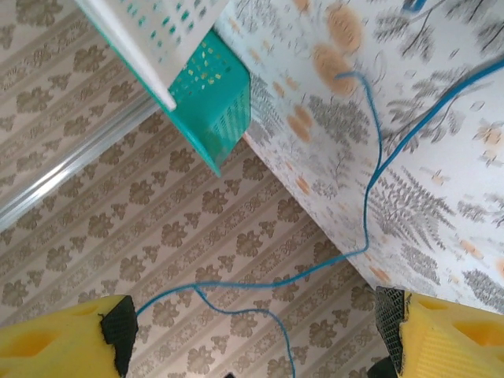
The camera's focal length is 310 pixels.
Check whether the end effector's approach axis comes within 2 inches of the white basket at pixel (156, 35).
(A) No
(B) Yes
(A) No
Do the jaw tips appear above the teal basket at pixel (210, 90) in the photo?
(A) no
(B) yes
(A) no
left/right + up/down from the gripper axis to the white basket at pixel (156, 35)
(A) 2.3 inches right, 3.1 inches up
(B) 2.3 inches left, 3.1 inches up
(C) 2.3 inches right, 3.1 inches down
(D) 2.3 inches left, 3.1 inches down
(B) 2.3 inches left, 3.1 inches up
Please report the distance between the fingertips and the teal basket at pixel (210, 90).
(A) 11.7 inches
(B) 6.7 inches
(A) 11.7 inches
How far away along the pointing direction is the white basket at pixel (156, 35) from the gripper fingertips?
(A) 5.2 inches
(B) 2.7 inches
(A) 5.2 inches
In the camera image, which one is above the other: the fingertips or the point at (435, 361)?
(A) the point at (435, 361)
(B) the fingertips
(B) the fingertips
